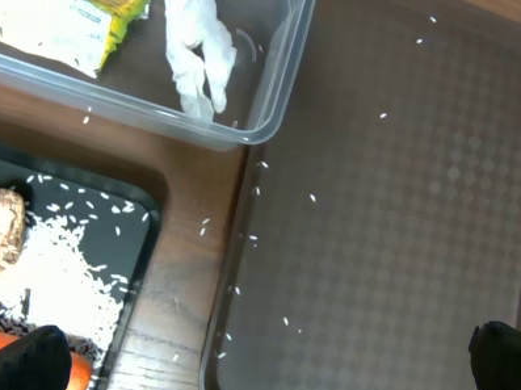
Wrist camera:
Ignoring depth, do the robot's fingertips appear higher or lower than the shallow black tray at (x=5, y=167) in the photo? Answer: The robot's fingertips are lower in the photo.
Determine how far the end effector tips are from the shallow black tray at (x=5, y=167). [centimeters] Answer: Close to 30.0 centimeters.
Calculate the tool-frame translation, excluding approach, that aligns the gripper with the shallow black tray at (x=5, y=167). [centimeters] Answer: The gripper should go 19.8 centimeters left and 4.8 centimeters down.
